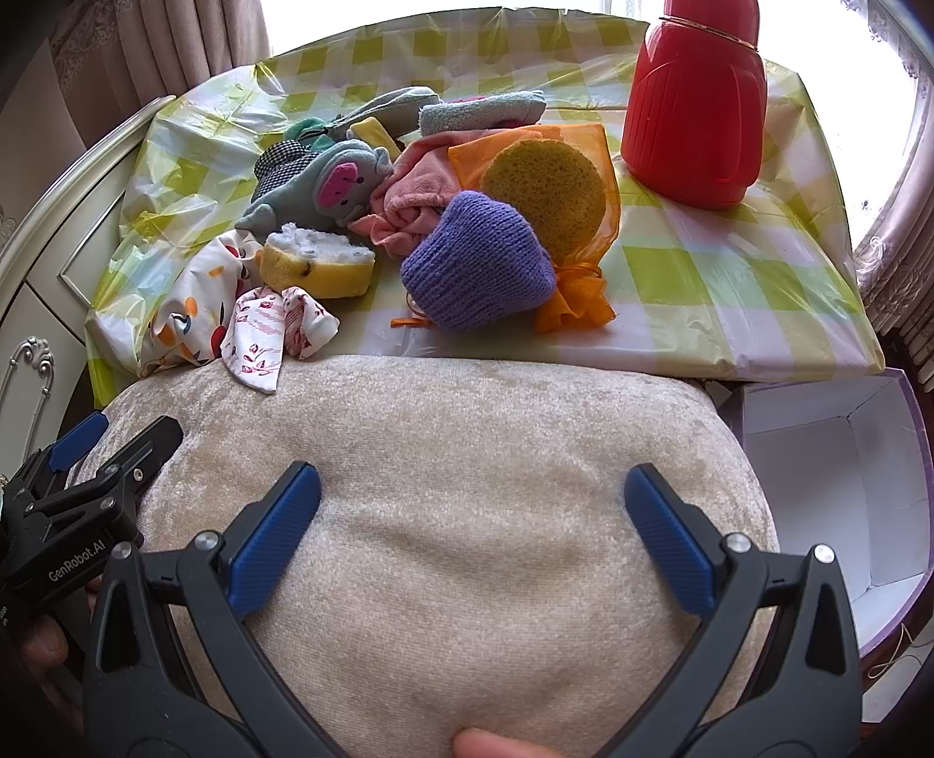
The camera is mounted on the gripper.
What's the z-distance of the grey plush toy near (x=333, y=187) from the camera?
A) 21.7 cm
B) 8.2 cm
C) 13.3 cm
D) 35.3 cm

A

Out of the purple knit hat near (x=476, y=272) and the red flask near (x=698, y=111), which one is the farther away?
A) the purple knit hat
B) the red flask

B

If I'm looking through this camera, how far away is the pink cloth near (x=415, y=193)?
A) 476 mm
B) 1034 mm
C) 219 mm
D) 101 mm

C

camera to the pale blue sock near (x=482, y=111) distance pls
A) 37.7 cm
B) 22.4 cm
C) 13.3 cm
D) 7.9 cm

B

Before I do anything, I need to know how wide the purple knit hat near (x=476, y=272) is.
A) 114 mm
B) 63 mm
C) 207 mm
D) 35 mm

B

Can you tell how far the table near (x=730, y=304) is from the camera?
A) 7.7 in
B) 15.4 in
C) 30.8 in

A

